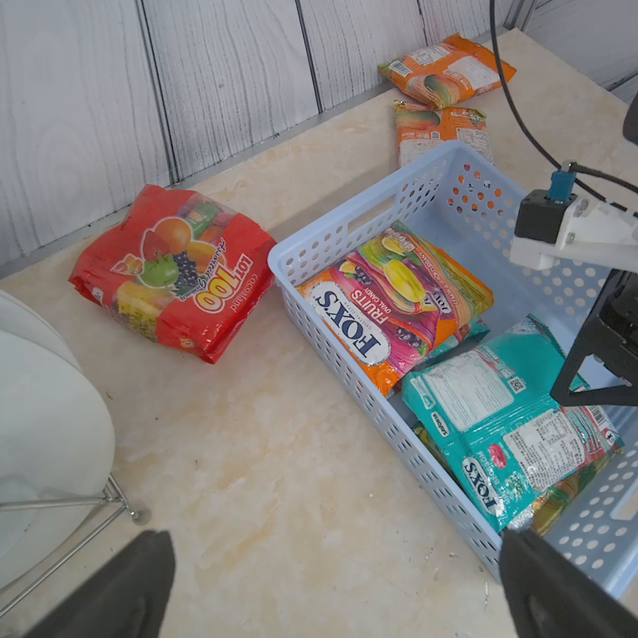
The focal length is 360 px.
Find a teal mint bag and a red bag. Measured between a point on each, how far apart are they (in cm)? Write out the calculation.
Teal mint bag: at (513, 442), depth ≈ 27.4 cm
Red bag: at (177, 271), depth ≈ 33.4 cm
Gap in the image plane ≈ 31.3 cm
Depth gap = 33.4 - 27.4 = 6.0 cm
Distance = √(gap in the image plane² + depth gap²) = √(31.3² + 6.0²) = 31.9 cm
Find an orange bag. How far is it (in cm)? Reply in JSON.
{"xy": [450, 72], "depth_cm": 51.2}
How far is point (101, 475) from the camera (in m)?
0.25
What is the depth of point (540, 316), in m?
0.39
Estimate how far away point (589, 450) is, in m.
0.28
